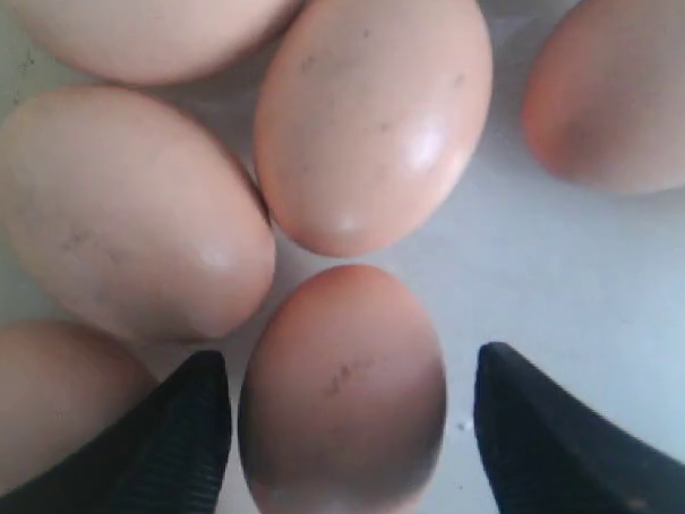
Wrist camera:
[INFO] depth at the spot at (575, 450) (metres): 0.078
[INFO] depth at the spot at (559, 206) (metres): 0.145
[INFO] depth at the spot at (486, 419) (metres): 0.113
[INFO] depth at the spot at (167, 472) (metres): 0.085
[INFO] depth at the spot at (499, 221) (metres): 0.144
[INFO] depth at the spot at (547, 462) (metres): 0.085
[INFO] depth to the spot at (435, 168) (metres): 0.097
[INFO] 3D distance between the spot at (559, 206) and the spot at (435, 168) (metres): 0.062
